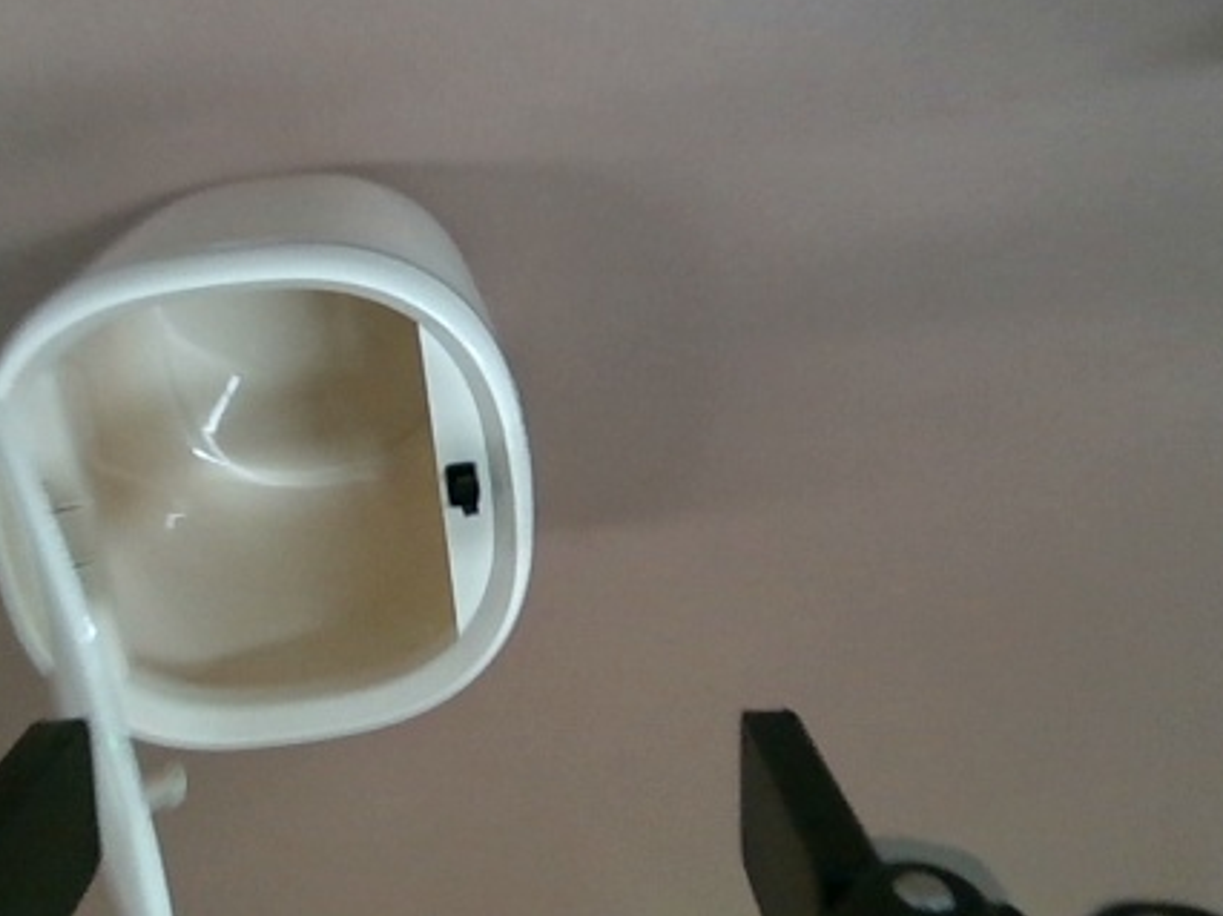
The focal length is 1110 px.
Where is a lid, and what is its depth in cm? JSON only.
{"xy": [87, 653], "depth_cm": 26.7}
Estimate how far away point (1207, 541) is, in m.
0.459
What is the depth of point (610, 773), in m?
0.469
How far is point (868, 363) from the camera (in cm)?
41.7
